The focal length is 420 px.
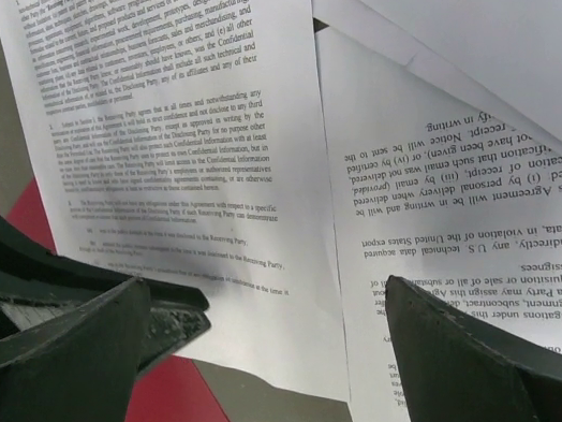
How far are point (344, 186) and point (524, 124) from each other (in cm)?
6.3

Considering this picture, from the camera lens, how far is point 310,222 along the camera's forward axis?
0.580 feet

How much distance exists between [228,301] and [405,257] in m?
0.097

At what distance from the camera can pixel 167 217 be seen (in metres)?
0.222

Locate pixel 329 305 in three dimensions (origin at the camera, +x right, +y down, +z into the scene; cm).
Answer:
(2.1, 4.1, 18.3)

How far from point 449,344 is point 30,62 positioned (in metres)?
0.267

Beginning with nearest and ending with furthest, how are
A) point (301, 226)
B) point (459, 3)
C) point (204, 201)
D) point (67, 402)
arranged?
point (67, 402)
point (459, 3)
point (301, 226)
point (204, 201)

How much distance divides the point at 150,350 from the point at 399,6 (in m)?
0.167

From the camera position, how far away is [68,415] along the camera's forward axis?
0.087 m

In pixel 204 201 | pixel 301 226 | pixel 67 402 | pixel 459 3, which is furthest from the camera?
pixel 204 201

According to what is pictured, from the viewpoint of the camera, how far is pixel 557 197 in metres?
0.129

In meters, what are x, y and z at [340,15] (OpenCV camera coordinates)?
(0.021, -0.067, 0.147)

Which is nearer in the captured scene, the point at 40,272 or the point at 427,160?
the point at 427,160

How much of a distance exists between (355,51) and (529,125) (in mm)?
61

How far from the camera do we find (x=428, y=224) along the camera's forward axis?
15.2 centimetres

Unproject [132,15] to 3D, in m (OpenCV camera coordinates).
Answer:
(-0.069, -0.091, 0.197)

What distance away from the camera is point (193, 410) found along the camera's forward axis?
0.259 meters

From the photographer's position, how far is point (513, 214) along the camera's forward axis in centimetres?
13.6

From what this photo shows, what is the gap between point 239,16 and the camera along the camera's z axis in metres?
0.168

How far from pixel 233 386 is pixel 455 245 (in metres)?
0.150

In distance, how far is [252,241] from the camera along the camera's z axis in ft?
0.644

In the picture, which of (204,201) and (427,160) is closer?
(427,160)

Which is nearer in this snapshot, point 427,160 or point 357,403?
point 427,160
